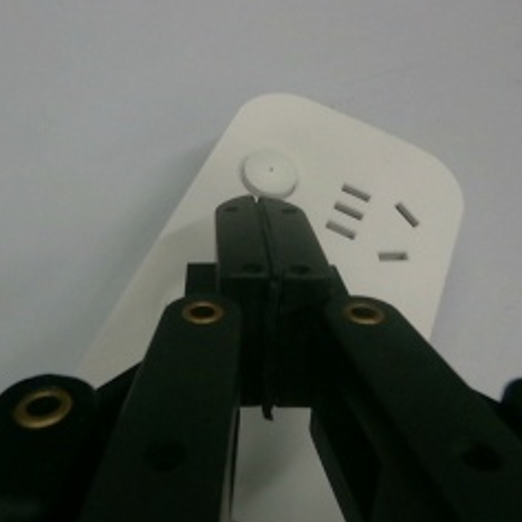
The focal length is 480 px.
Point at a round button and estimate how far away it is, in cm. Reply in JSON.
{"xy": [269, 170], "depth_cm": 12.7}
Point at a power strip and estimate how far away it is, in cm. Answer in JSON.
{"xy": [375, 192], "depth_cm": 13.0}
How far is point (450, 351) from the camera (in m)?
0.146
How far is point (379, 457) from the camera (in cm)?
5.9
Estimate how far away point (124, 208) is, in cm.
15.1
